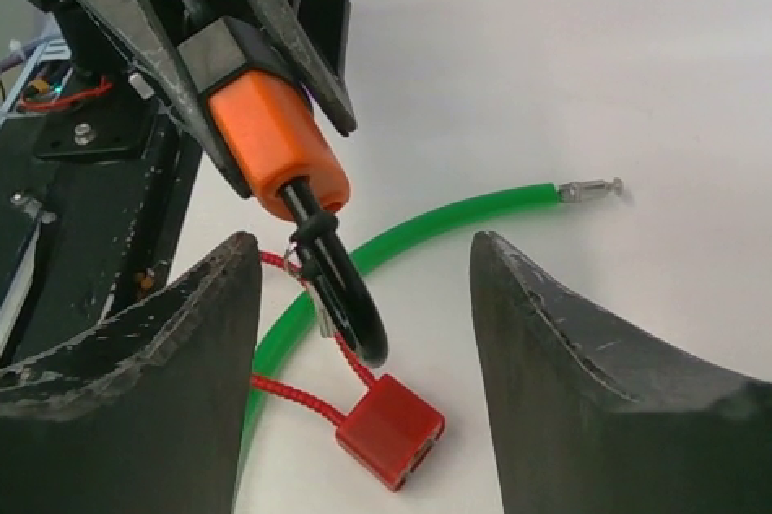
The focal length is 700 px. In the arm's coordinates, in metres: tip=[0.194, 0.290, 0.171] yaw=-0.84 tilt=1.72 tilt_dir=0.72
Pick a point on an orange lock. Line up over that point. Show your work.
Orange lock: pixel (260, 113)
Where the gripper would land: (361, 243)
Error right in the picture ≈ -0.021 m
Error up in the picture ≈ 0.026 m
Picture right, in the arm's axes = (cos(yaw), sin(yaw)) = (cos(-0.84), sin(-0.84)) = (0.667, -0.745)
Picture up, in the arm's axes = (-sin(yaw), cos(yaw)) = (0.745, 0.667)
Move = error right × picture right + error up × picture up = -0.021 × (0.667, -0.745) + 0.026 × (0.745, 0.667) = (0.005, 0.033) m
Target = tip + move = (0.194, 0.290) + (0.005, 0.033) = (0.199, 0.323) m
Length of the move = √(0.005² + 0.033²) = 0.033 m
Already lined up (within 0.02 m)? 0.033 ≥ 0.02, so no
